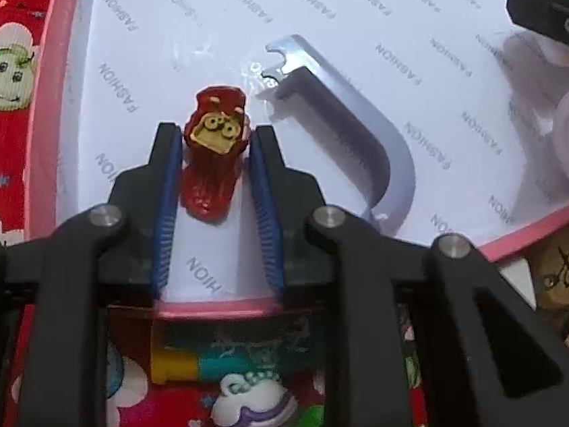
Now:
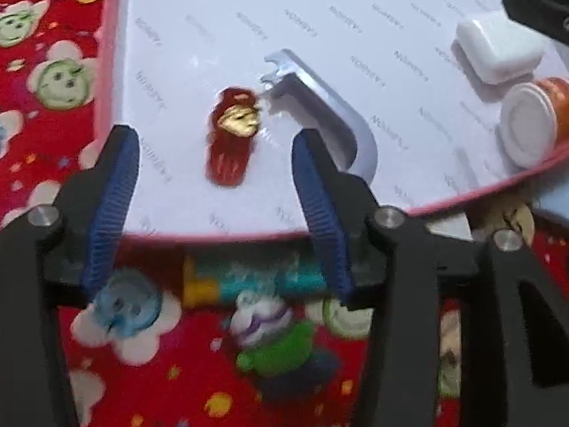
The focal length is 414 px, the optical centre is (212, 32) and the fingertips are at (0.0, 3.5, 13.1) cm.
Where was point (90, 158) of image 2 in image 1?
[35, 177]
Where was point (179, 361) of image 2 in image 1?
out of view
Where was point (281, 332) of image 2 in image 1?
out of view
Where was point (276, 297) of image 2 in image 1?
[275, 379]
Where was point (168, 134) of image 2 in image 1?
[134, 146]
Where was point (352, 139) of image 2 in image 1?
[382, 155]
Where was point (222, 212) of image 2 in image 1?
[204, 257]
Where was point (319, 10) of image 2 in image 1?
out of view
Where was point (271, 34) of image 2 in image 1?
[275, 15]
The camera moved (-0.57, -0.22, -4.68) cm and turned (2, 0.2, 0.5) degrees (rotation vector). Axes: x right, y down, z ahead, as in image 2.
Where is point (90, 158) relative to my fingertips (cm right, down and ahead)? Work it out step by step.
Same point in image 1: (35, 177)
Lens distortion: too large to triangulate
Depth ≈ 16.5 cm
Right of the camera ≈ -5.2 cm
Down from the camera ≈ 5.4 cm
From the fingertips = (right, down, depth) − fingertips = (-5.2, 5.4, 16.5) − (0.0, 3.5, 13.1) = (-5.2, 1.9, 3.4) cm
Is that point where the fingertips would close? no
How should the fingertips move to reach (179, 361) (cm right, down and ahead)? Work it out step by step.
Same point in image 1: out of view, so can't triangulate
Depth ≈ 11.3 cm
Right of the camera ≈ -1.2 cm
Down from the camera ≈ 11.8 cm
From the fingertips = (right, down, depth) − fingertips = (-1.2, 11.8, 11.3) − (0.0, 3.5, 13.1) = (-1.2, 8.3, -1.8) cm
Is that point where the fingertips would close? no
